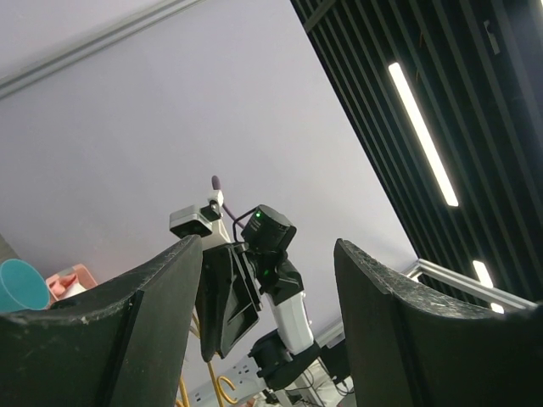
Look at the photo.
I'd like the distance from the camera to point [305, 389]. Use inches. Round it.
Point [305, 389] sits about 45 in away.

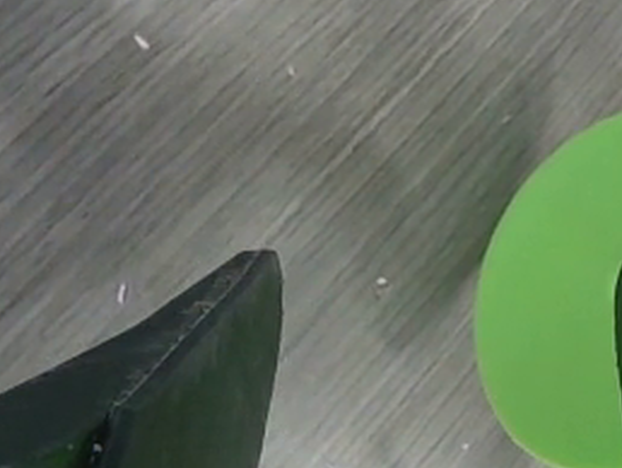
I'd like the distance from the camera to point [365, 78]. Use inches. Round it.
Point [365, 78] sits about 7 in away.

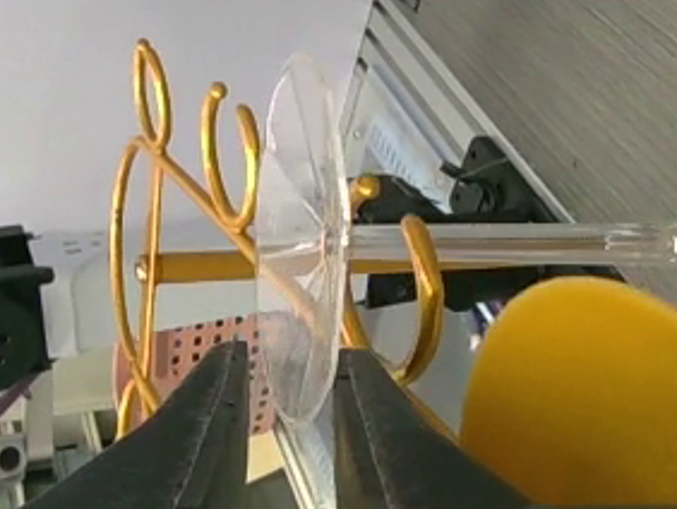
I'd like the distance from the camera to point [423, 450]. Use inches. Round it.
Point [423, 450] sits about 4 in away.

